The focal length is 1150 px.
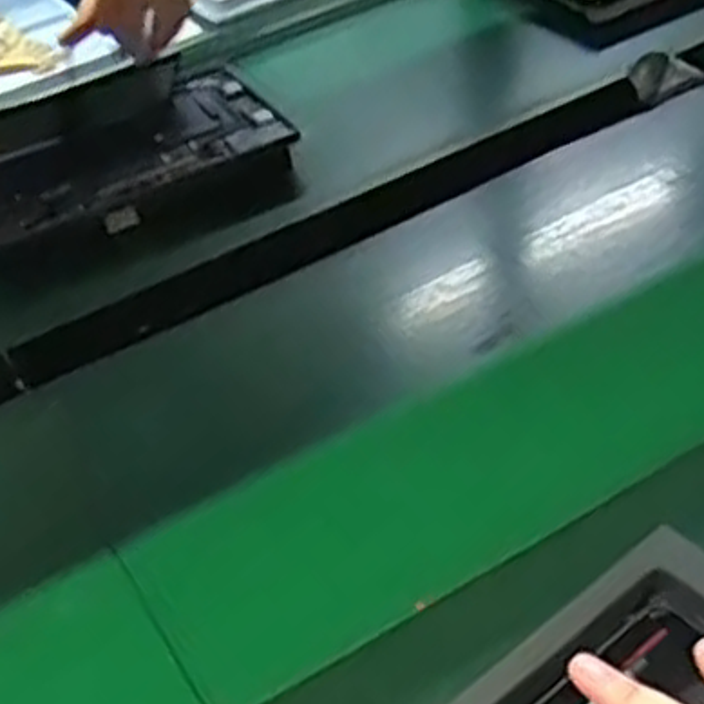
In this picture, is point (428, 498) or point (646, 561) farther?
point (428, 498)

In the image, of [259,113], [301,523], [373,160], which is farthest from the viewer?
[373,160]

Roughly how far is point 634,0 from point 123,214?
1.623 ft

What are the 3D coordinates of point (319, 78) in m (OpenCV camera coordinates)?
(-0.032, -0.271, 1.151)

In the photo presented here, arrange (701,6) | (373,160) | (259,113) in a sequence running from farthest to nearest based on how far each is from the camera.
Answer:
(373,160) → (701,6) → (259,113)

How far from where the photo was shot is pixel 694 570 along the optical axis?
453 millimetres

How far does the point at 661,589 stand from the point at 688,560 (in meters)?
0.016

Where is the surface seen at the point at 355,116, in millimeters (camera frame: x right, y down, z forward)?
(4, -236, 1162)

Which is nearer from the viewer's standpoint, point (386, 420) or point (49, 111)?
point (386, 420)

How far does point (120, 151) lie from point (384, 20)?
31.0 cm

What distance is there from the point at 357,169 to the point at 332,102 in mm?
71

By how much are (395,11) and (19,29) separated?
1.252ft

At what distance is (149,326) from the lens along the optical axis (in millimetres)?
797

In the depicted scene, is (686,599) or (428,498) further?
(428,498)

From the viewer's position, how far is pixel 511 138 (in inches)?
32.69

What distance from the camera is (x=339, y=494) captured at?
0.686 meters

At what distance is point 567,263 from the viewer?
1564 mm

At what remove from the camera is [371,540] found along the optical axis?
0.683 meters

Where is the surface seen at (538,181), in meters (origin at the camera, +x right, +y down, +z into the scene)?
(0.248, -0.226, 1.532)

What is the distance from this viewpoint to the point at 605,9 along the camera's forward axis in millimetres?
987

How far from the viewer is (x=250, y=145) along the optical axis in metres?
0.886

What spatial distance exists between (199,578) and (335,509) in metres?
0.098

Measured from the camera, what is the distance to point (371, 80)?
1.150m
